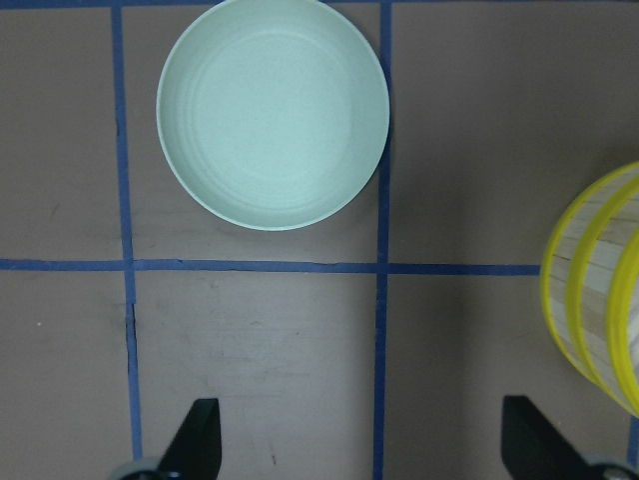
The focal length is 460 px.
<question>To get the pale green plate at 274,92 straight ahead of the gripper, up or down in its camera view?
Options: down | up</question>
<answer>up</answer>
<question>Can you see if the pale green plate at 274,92 is left of the fingertips?
Options: No | Yes</question>
<answer>Yes</answer>
<question>What is the projected distance from the fingertips to the pale green plate at 274,92 along the approach direction?
Options: 5.6 in | 20.7 in | 39.9 in | 10.7 in</question>
<answer>10.7 in</answer>
